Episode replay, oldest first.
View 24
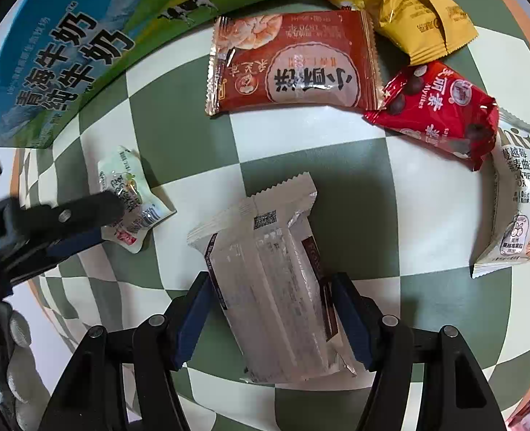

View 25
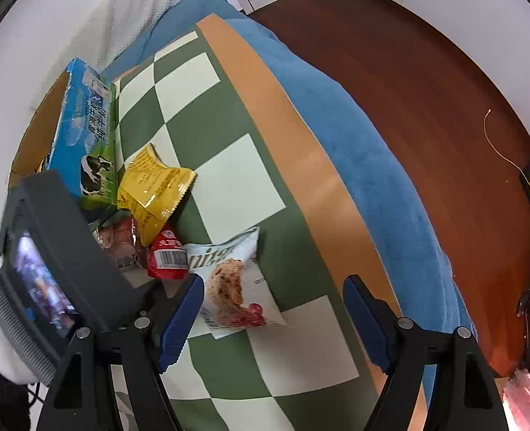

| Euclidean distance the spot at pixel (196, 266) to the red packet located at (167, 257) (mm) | 30 |
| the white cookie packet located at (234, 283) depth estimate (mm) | 165 |
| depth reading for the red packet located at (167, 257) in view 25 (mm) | 190 |
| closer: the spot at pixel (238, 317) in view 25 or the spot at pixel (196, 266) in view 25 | spot at pixel (238, 317) in view 25 |
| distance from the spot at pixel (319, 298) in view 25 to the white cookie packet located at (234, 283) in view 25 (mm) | 66 |
